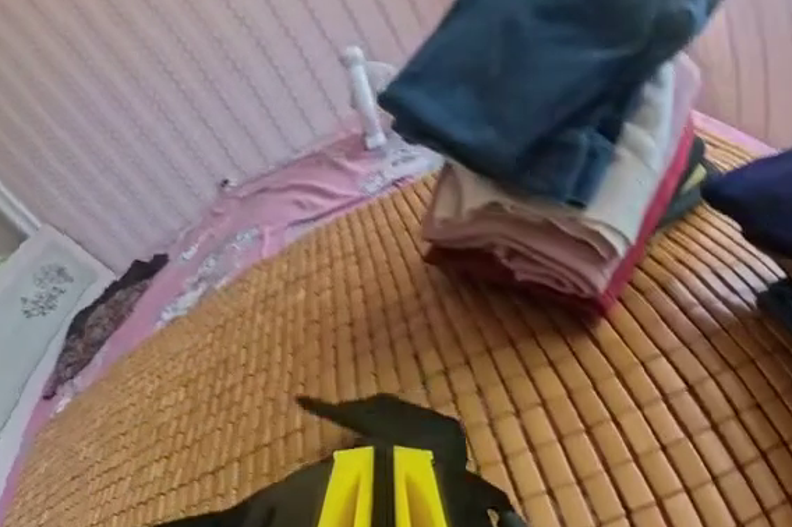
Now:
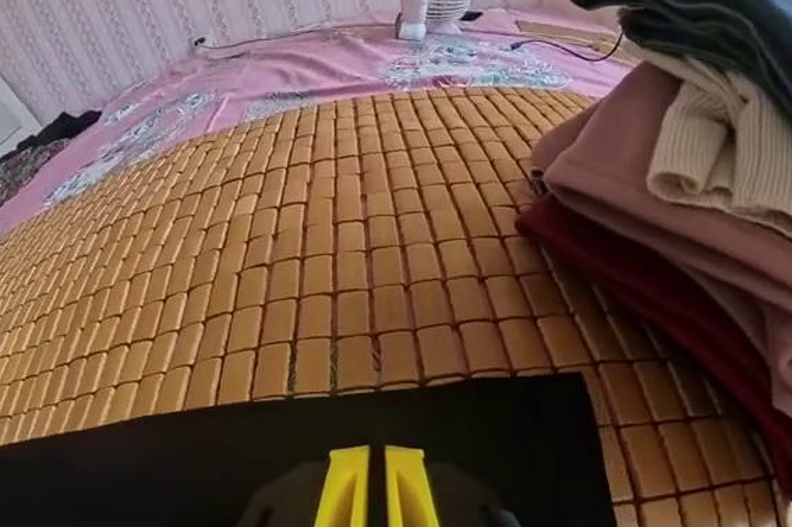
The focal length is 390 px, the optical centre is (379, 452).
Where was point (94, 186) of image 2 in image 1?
[193, 307]
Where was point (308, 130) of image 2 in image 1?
[324, 242]
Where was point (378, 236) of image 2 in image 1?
[369, 292]
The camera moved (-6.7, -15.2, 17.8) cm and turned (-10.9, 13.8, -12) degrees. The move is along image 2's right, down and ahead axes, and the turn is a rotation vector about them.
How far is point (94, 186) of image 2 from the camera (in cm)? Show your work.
In image 1: (193, 307)
Lens distortion: too large to triangulate
Depth by eye ≈ 38.3 cm
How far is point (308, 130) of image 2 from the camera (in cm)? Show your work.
In image 1: (324, 242)
Lens distortion: too large to triangulate
Depth by eye ≈ 31.5 cm
